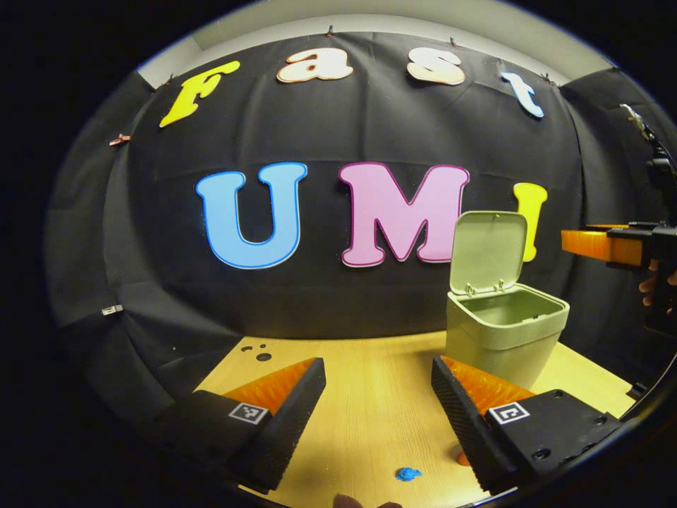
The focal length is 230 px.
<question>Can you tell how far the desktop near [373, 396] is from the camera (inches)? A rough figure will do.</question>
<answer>17 in.</answer>
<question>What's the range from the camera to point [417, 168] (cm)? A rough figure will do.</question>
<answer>53 cm.</answer>
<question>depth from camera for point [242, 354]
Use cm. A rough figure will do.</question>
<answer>64 cm.</answer>
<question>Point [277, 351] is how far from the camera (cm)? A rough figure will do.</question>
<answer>67 cm.</answer>
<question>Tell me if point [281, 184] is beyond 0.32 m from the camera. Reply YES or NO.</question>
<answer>YES.</answer>
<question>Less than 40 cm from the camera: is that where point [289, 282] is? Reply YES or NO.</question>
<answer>NO.</answer>
